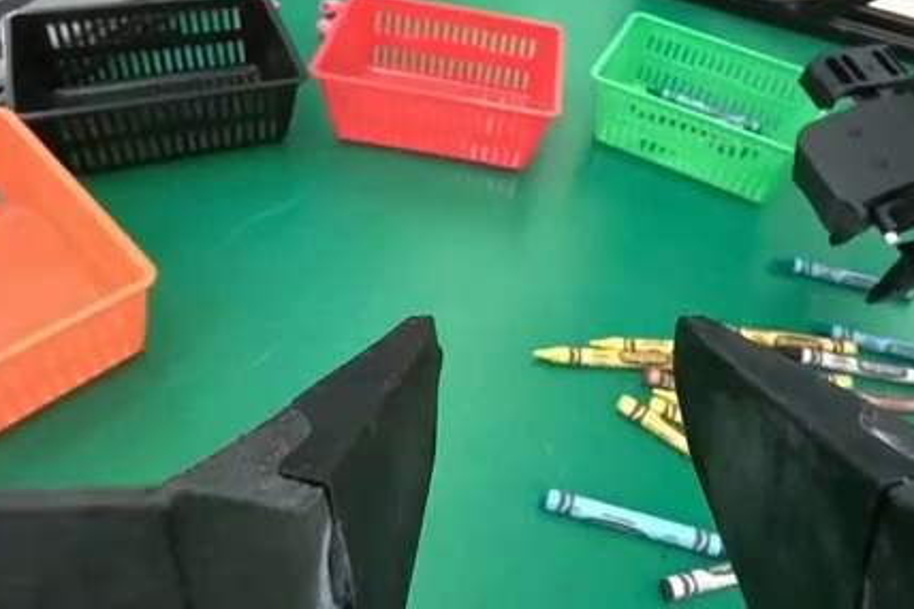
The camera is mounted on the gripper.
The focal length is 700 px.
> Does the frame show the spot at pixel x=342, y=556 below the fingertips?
Yep.
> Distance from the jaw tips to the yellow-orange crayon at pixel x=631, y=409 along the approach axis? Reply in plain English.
193mm or so.
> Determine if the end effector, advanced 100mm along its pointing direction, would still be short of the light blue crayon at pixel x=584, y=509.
yep
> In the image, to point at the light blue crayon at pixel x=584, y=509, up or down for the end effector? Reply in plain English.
Go down.
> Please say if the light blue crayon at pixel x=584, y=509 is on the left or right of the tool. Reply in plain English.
It's right for the light blue crayon at pixel x=584, y=509.
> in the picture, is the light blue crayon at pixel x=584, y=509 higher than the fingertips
Nope.
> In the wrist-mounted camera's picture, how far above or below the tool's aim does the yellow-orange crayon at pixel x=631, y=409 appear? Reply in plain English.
Nudge it 142mm down.
